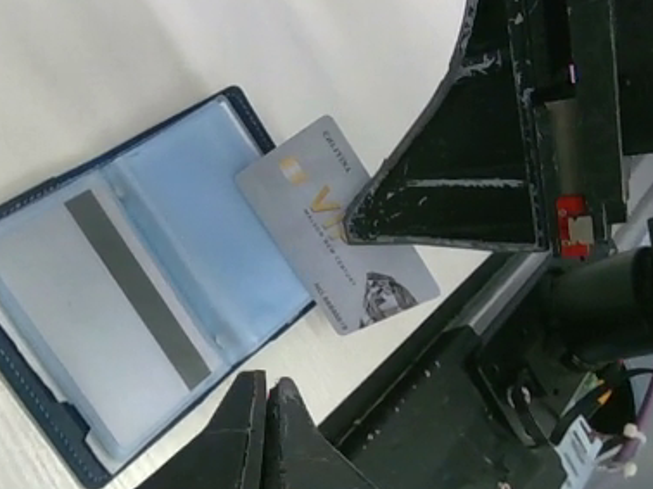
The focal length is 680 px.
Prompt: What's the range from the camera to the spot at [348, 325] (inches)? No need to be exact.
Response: 12 in

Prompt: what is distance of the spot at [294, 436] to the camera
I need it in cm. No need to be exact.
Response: 10 cm

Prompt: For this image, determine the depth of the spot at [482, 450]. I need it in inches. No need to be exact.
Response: 14 in

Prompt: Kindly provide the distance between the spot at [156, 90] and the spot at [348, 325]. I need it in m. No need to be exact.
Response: 0.13 m

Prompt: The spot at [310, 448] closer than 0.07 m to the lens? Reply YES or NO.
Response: NO

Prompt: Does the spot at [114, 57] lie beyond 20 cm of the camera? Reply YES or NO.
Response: YES

